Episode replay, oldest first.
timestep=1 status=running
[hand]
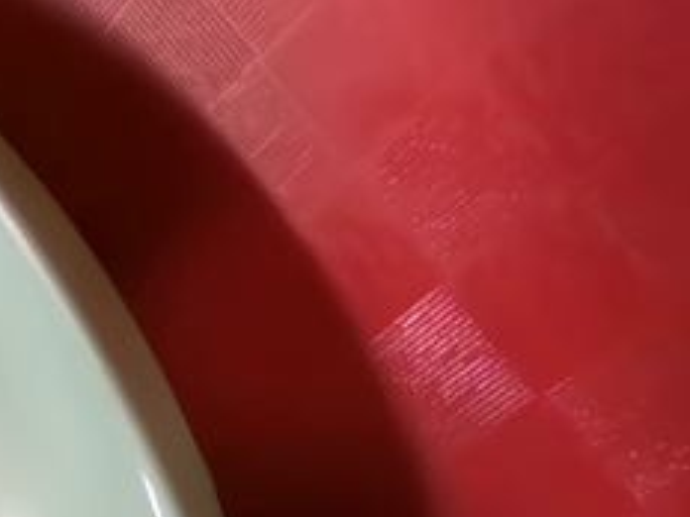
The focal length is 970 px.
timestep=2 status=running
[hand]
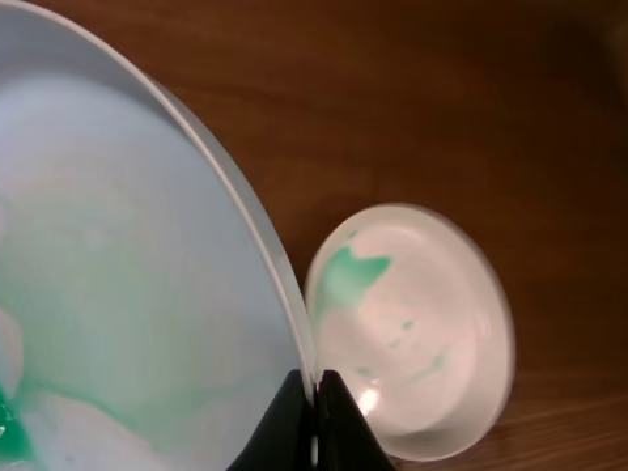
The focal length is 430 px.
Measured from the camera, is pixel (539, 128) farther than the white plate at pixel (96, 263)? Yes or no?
Yes
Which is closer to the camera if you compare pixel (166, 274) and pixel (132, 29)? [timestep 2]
Pixel (166, 274)
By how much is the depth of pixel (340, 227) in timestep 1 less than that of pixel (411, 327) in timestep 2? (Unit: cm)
24.6 cm
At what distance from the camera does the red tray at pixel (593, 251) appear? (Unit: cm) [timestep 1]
Around 8.1 cm
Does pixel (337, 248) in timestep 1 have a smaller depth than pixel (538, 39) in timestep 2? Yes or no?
Yes
